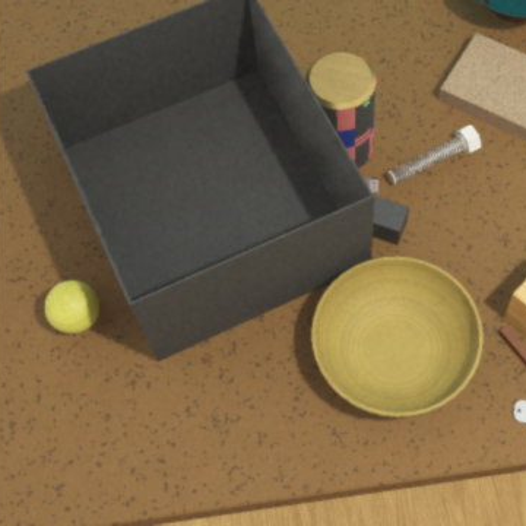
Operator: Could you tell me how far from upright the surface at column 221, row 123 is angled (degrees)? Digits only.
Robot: 90
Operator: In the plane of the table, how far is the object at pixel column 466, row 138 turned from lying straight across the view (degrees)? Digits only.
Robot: 28
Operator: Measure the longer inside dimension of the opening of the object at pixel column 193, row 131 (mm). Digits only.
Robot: 260
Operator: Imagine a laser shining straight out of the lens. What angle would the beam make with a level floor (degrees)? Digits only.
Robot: 64
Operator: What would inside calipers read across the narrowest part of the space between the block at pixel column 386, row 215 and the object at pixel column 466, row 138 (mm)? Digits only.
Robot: 30
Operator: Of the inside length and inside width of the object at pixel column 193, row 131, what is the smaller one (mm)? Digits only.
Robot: 223
